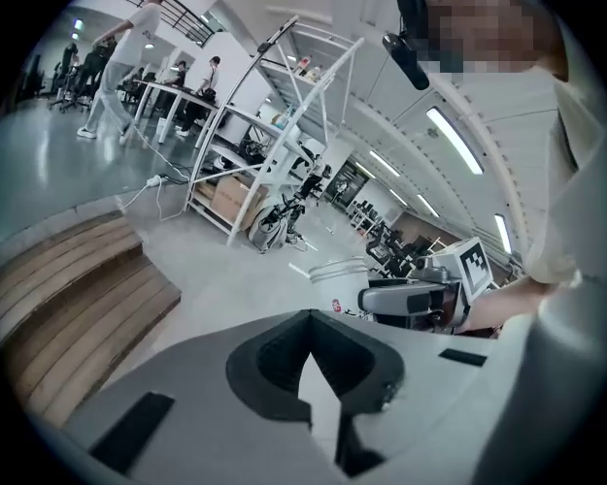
camera-nearest of the surface at x=249, y=288 and the surface at x=272, y=242: the surface at x=249, y=288
farther from camera (the surface at x=374, y=290 vs the surface at x=324, y=243): the surface at x=324, y=243
the surface at x=320, y=243 camera depth: 2.55m
the surface at x=383, y=177 vs the surface at x=371, y=261 closest: the surface at x=371, y=261
spatial distance the surface at x=324, y=243 to the surface at x=320, y=243: 0.15m
the surface at x=272, y=242–the surface at x=383, y=177 distance: 4.54m
